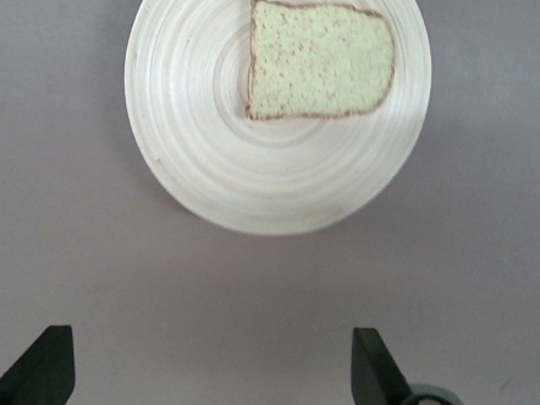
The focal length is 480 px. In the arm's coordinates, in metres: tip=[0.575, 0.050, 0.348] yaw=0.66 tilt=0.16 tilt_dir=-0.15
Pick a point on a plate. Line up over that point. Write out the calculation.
Plate: pixel (293, 176)
Where the gripper would land: (196, 174)
Gap right in the image ≈ 0.103 m
Gap up in the image ≈ -0.009 m
Image right, in the arm's axes = (cos(yaw), sin(yaw)) = (cos(0.66), sin(0.66)) = (0.790, 0.613)
Image up, in the arm's axes = (-sin(yaw), cos(yaw)) = (-0.613, 0.790)
Move = gap right × image right + gap up × image up = 0.103 × (0.790, 0.613) + (-0.009) × (-0.613, 0.790) = (0.087, 0.056) m
Target = tip + move = (0.575, 0.050) + (0.087, 0.056) = (0.662, 0.106) m
Length of the move = √(0.087² + 0.056²) = 0.103 m
Lined up already (within 0.02 m)? 0.103 ≥ 0.02, so no
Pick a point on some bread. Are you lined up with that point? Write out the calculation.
Bread: pixel (324, 58)
Where the gripper would land: (196, 174)
Gap right in the image ≈ 0.129 m
Gap up in the image ≈ 0.112 m
Image right, in the arm's axes = (cos(yaw), sin(yaw)) = (cos(0.66), sin(0.66)) = (0.790, 0.613)
Image up, in the arm's axes = (-sin(yaw), cos(yaw)) = (-0.613, 0.790)
Move = gap right × image right + gap up × image up = 0.129 × (0.790, 0.613) + 0.112 × (-0.613, 0.790) = (0.033, 0.168) m
Target = tip + move = (0.575, 0.050) + (0.033, 0.168) = (0.608, 0.218) m
Length of the move = √(0.033² + 0.168²) = 0.171 m
Lined up (within 0.02 m)? 0.171 ≥ 0.02, so no
